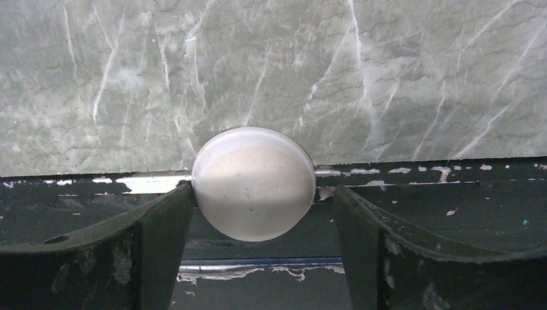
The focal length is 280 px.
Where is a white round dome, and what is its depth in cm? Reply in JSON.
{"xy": [253, 171], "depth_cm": 12.9}
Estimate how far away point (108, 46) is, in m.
0.122
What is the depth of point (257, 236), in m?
0.144
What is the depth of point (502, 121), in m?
0.131
